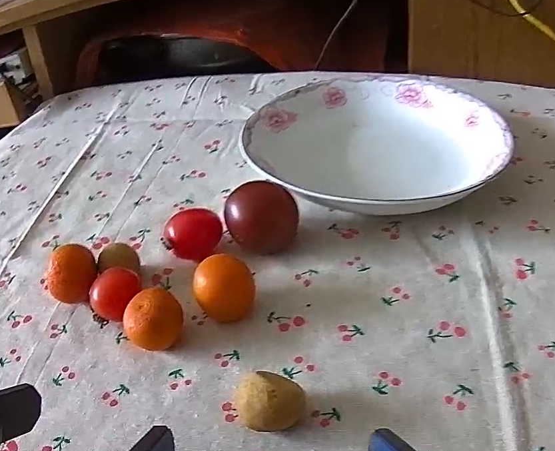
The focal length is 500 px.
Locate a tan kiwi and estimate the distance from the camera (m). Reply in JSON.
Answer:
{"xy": [270, 400], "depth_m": 0.185}

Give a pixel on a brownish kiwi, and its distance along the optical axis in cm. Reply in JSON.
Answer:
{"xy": [119, 256], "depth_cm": 26.6}

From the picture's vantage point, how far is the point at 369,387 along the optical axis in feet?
0.68

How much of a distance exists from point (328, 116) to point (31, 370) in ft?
0.93

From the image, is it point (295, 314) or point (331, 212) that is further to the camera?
point (331, 212)

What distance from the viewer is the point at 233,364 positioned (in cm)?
22.5

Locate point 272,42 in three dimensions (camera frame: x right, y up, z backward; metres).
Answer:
(-0.006, 0.198, -0.506)

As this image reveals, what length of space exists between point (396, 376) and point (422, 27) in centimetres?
34.6

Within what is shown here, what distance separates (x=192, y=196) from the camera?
13.54 inches

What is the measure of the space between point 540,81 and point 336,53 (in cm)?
24.2

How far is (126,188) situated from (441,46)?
31.1 centimetres

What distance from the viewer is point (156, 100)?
1.556 feet

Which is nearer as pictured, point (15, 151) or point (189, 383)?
point (189, 383)

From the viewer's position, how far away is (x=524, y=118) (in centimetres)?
38.1

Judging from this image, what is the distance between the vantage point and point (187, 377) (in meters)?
0.22

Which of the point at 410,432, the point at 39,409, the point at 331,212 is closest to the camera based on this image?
the point at 39,409

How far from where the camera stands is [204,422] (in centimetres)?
20.1

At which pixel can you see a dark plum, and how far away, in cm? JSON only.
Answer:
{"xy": [260, 216], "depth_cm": 27.0}

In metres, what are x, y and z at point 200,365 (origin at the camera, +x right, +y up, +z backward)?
(-0.037, -0.066, -0.227)

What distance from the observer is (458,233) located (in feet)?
0.93
